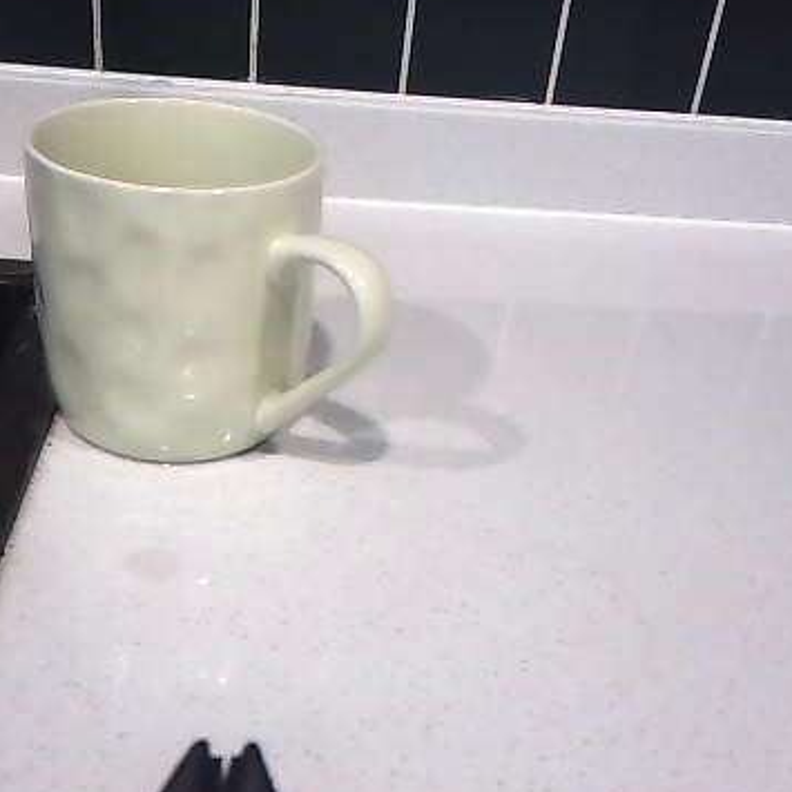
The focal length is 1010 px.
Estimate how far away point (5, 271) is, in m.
0.410
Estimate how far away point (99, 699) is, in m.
0.236
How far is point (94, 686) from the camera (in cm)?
23.9
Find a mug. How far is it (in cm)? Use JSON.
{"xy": [172, 208], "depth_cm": 26.8}
